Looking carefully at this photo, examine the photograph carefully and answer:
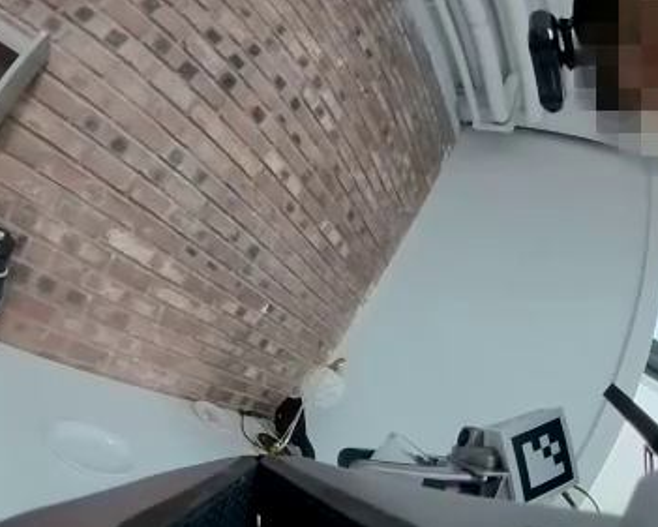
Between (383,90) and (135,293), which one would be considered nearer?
(135,293)

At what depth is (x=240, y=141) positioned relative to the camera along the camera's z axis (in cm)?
71.2

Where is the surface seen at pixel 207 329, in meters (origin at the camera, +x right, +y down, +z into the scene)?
(-0.357, 0.189, 0.766)

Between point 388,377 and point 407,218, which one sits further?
point 407,218

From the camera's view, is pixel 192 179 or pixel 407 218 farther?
pixel 407 218

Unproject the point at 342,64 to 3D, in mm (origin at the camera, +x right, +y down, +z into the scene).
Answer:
(71, -667, 908)

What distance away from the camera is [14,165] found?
33.5 cm

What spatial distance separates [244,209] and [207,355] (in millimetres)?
462

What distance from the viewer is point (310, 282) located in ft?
3.459

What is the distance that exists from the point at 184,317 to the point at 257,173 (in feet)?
1.490

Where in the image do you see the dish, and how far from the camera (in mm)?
(92, 449), 316 mm

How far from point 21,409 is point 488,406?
54.88 inches

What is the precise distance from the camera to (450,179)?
62.75 inches

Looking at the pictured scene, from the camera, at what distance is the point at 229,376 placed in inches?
34.49

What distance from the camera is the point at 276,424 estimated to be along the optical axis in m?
0.999

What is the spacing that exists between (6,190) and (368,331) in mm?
1353

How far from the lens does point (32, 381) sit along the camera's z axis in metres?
0.334

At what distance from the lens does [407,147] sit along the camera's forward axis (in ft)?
4.318
